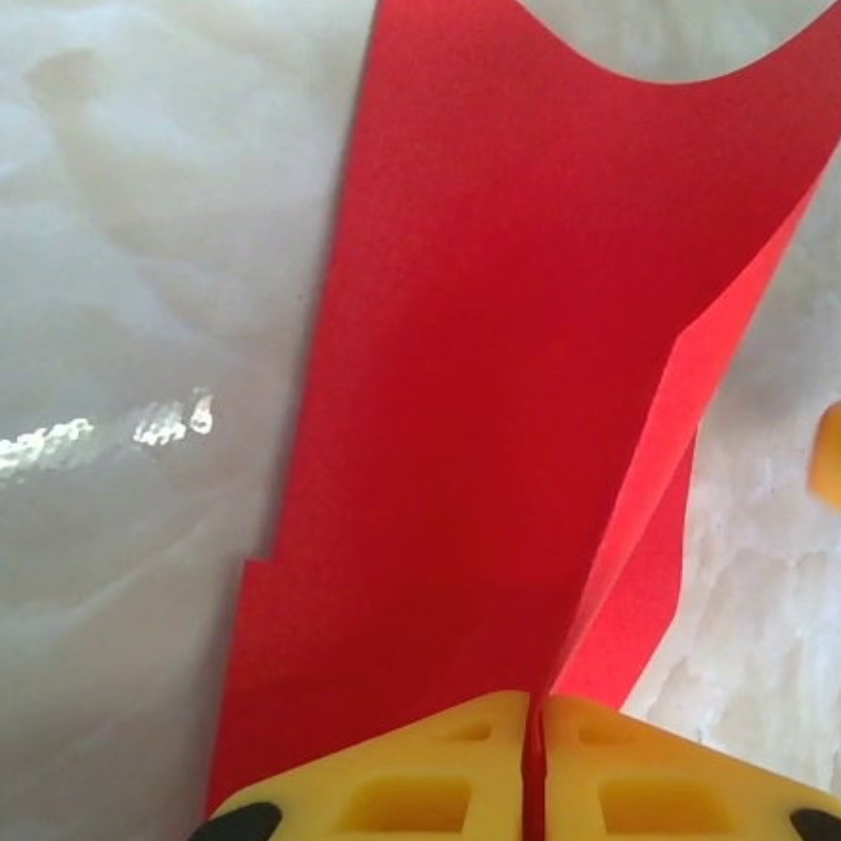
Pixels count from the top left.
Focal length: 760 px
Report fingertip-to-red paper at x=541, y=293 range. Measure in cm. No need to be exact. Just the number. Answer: 7
